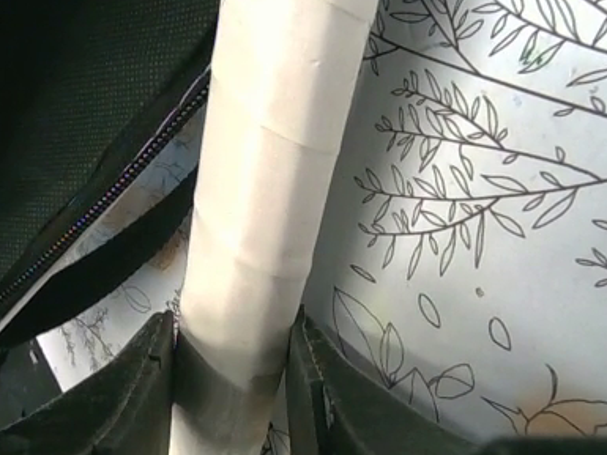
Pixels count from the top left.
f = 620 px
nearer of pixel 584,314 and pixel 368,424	Pixel 368,424
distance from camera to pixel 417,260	12.9cm
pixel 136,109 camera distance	13.6cm
